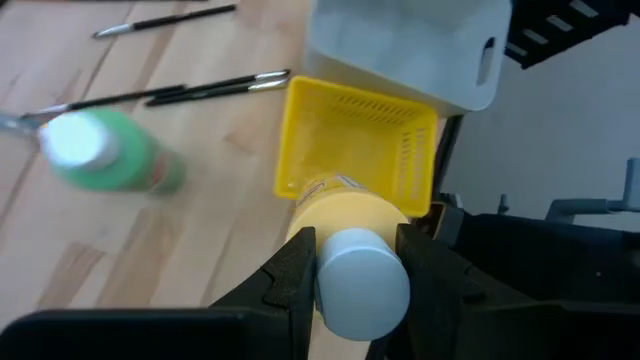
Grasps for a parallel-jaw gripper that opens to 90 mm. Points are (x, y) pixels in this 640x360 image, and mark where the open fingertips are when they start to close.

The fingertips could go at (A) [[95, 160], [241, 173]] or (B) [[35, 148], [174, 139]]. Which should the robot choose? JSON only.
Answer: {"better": "B", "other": "finger_hits_object"}

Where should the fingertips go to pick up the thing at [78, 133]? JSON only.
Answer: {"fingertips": [[25, 140], [182, 161]]}

